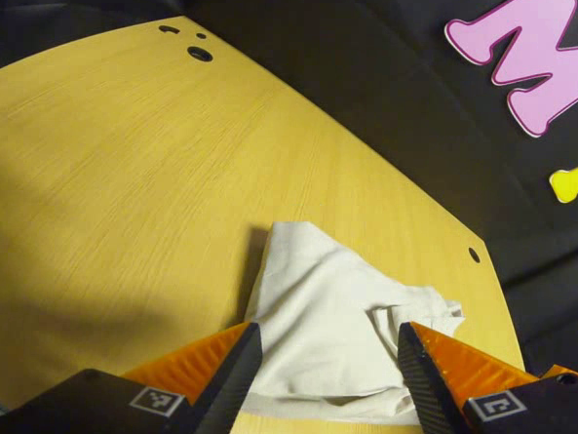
Question: Depth of the surface at (92, 248) from the viewer?
Answer: Depth: 0.223 metres.

Question: Depth of the surface at (265, 410) from the viewer?
Answer: Depth: 0.188 metres.

Question: Depth of the surface at (278, 292) from the viewer?
Answer: Depth: 0.246 metres.

Question: Depth of the surface at (138, 352) from the viewer?
Answer: Depth: 0.198 metres.

Question: Depth of the surface at (403, 136) from the viewer?
Answer: Depth: 0.599 metres.

